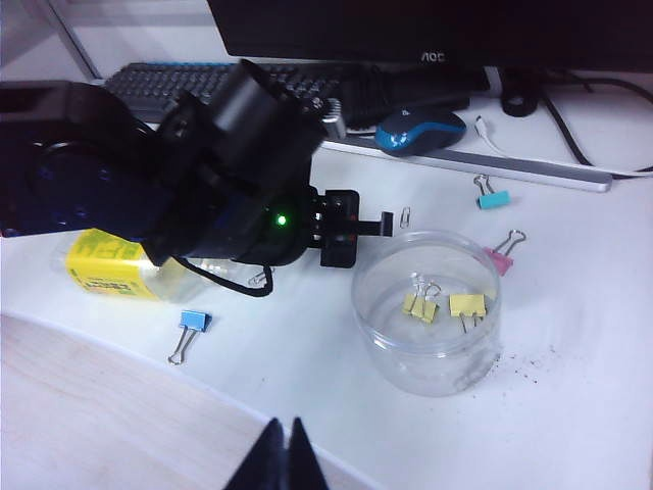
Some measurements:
In the pointing direction, the distance still to close between the jaws and the blue mouse located at [411, 132] is 397 millimetres.
The sideways correction needed to align the end effector with the blue mouse located at [411, 132] is 81 millimetres right.
In the photo, the blue clip located at [194, 321] is found to the left of the gripper.
Along the camera's viewing axis, the blue clip located at [194, 321] is 409 millimetres out.
